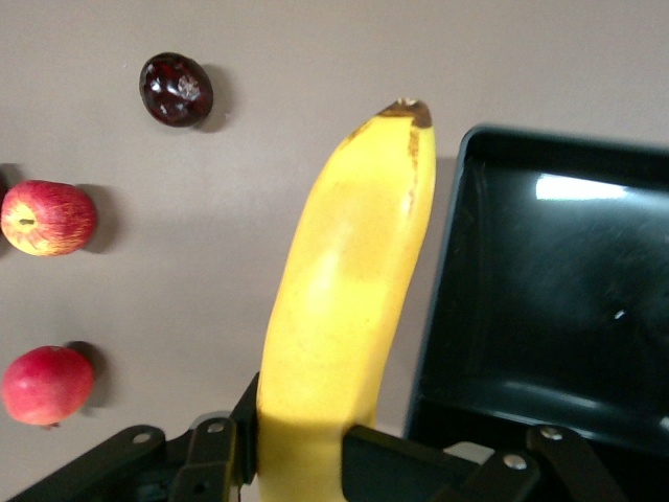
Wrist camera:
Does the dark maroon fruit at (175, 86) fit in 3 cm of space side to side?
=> no
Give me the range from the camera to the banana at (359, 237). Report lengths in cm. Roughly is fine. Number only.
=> 11
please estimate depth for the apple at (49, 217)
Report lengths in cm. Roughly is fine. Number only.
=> 36
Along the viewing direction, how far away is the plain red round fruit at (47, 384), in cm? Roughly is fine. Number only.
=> 39
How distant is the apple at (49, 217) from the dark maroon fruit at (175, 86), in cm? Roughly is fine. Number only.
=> 17
